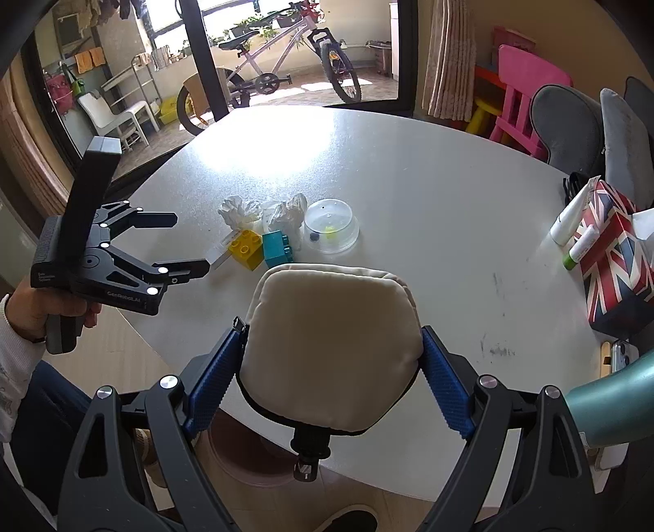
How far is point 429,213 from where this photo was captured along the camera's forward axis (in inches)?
10.54

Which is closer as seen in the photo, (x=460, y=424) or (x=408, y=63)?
(x=460, y=424)

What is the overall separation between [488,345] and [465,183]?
221mm

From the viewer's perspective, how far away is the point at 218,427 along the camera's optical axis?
0.38 meters

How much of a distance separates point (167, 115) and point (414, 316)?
3033 millimetres

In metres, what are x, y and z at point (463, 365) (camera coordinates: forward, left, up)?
(0.079, -0.051, -0.038)

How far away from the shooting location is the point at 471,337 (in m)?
0.18

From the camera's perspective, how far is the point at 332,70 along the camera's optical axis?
118.4 cm

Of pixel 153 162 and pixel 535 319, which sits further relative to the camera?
pixel 153 162

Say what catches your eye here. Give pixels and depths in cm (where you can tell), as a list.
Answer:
- flag-printed tissue box [613,262]
- round white tabletop [408,196]: 28.7 cm
- cream zip pouch [331,343]: 10.1 cm
- pinkish bin [241,458]: 38.6 cm
- teal cup [613,404]
- clear plastic dome [331,231]

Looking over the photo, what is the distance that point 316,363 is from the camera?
99mm

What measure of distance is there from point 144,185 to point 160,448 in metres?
0.54

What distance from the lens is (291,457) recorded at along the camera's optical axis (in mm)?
459

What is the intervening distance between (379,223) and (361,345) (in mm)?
190

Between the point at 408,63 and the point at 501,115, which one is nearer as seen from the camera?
the point at 501,115

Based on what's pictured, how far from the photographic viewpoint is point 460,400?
6.5 centimetres

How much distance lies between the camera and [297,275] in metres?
0.11

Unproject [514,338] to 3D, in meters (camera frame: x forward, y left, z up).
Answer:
(0.176, -0.171, -0.067)
